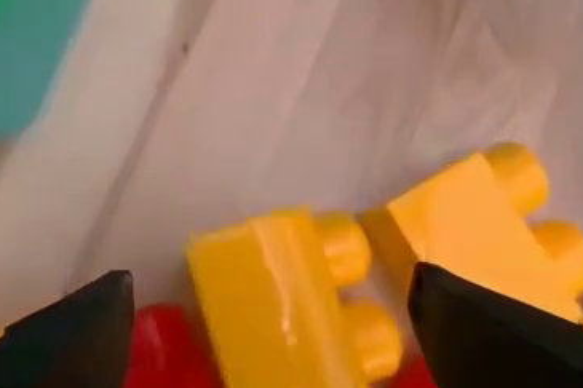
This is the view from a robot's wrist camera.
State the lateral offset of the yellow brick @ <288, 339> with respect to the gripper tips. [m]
right by 0.008 m
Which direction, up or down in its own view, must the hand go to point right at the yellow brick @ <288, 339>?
down
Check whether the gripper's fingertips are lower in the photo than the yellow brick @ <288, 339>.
no
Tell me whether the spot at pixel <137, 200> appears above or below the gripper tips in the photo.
above
